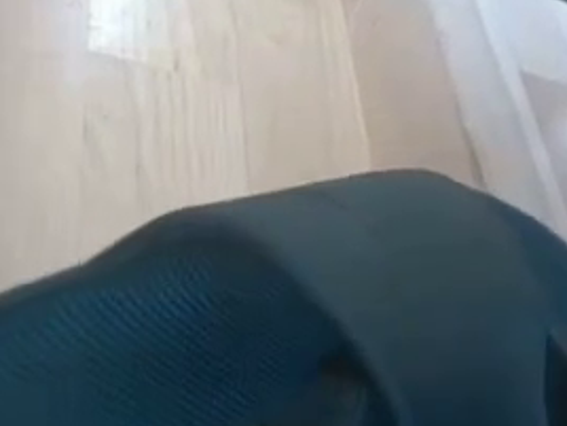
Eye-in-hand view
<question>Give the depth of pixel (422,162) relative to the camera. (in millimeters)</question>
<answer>About 250 mm.</answer>
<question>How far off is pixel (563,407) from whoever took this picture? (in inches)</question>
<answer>Maybe 3.5 in.</answer>
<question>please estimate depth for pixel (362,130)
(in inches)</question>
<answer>It's about 9.6 in away.</answer>
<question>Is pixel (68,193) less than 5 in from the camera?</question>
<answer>no</answer>
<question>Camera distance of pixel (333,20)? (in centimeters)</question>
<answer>The camera is 27.0 cm from pixel (333,20).</answer>
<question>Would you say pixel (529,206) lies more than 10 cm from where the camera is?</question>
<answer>yes</answer>
